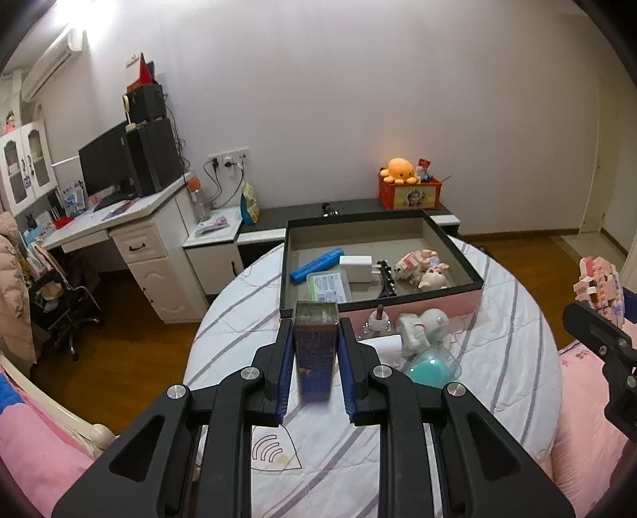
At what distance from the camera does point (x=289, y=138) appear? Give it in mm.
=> That's 1219 mm.
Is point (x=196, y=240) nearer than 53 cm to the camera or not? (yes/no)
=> no
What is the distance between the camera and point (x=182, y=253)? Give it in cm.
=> Depth: 113.5 cm.
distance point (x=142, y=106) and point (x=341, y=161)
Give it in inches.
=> Best guess: 44.6 in.
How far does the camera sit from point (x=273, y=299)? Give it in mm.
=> Point (x=273, y=299) sits about 377 mm away.
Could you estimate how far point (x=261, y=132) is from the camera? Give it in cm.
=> Approximately 119.0 cm.
